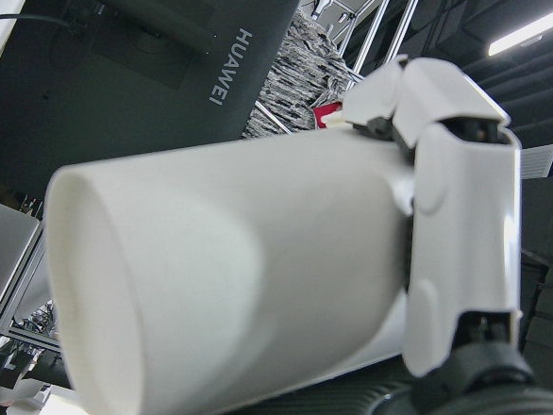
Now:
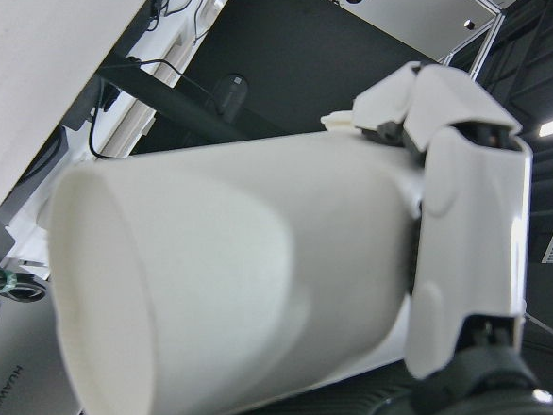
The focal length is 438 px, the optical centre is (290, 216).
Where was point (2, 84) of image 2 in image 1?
out of view
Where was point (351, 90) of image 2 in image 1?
out of view
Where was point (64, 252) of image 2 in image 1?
moved
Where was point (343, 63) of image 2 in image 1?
out of view
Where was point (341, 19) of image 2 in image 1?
out of view
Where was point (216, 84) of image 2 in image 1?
out of view
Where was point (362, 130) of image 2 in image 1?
moved
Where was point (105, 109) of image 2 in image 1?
out of view
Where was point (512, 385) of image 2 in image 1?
on the gripper
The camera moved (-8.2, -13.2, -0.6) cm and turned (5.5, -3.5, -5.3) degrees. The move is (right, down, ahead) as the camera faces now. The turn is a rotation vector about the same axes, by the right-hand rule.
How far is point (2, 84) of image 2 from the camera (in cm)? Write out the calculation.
Same point in image 1: out of view, so can't triangulate
Depth ≈ 27.5 cm
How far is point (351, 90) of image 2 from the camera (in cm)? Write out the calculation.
Same point in image 1: out of view, so can't triangulate
Depth ≈ 62.7 cm
